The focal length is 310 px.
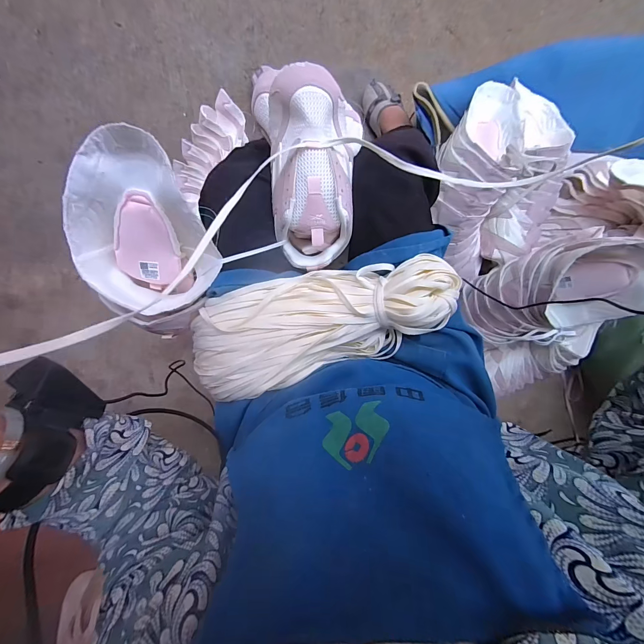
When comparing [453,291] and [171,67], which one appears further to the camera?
[171,67]

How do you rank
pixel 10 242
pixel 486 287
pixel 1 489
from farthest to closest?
pixel 10 242 → pixel 486 287 → pixel 1 489

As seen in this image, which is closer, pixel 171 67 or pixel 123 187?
pixel 123 187

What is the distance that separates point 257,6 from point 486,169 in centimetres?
66.5

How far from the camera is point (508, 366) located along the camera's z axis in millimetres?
732

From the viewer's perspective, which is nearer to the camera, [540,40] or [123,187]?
[123,187]

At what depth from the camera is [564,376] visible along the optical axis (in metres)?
0.883

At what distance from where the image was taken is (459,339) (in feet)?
1.336

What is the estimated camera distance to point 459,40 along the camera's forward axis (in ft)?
2.537

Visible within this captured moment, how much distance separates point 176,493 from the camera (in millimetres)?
309

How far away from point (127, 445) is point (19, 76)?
0.963 metres

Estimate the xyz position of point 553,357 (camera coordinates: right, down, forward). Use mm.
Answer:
(520, 80, 702)

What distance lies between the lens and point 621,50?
81.0cm

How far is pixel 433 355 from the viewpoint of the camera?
0.403m

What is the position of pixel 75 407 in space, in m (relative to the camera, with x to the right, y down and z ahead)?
(-0.208, 0.072, 0.264)

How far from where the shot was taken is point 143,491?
286mm

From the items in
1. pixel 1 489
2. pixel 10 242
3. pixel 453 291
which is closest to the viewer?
pixel 1 489

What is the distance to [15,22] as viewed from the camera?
718mm

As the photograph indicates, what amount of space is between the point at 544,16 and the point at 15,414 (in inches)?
50.29

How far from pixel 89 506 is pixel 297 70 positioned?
478 mm

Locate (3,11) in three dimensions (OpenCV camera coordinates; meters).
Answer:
(-0.728, -0.709, 0.715)

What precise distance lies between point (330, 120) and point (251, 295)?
238 mm

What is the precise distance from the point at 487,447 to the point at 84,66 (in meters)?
1.093
